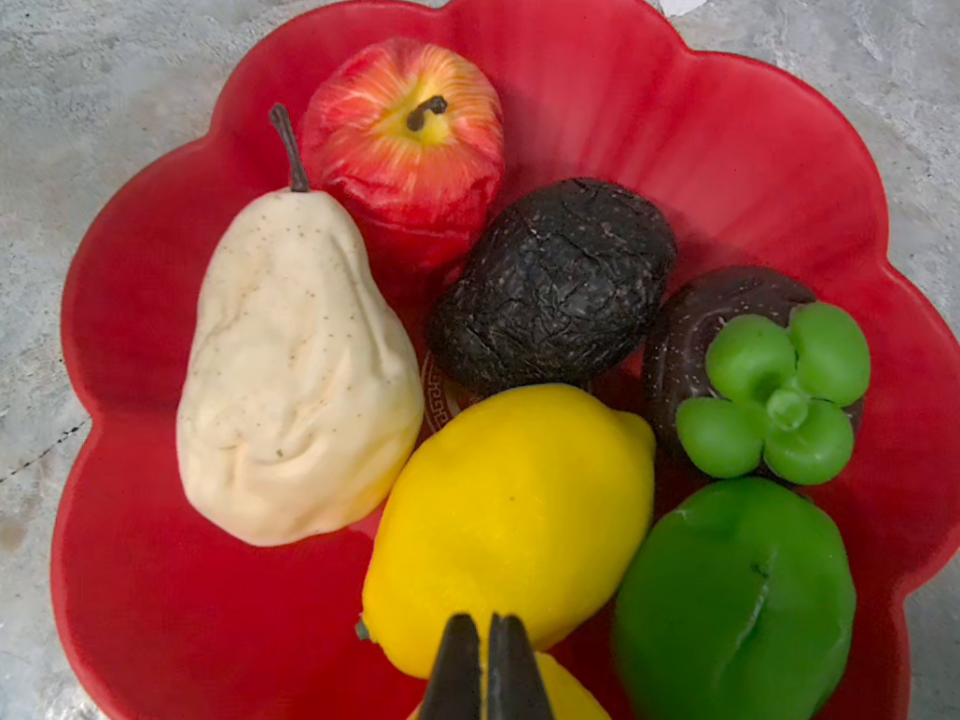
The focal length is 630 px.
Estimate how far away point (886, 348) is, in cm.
18.8
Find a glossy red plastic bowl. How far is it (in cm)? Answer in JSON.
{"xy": [216, 650], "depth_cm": 16.0}
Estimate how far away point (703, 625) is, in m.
0.139
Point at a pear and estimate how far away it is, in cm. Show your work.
Location: (303, 401)
Edge pixels: (197, 312), (413, 352)
Size in the image = √((413 - 197)² + (352 - 312)²) = 220 px
Physical size ≈ 5.4 cm
Depth = focal length · physical size / size in the image = 630 · 5.4 / 220 = 15.5 cm
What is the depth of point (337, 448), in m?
0.151
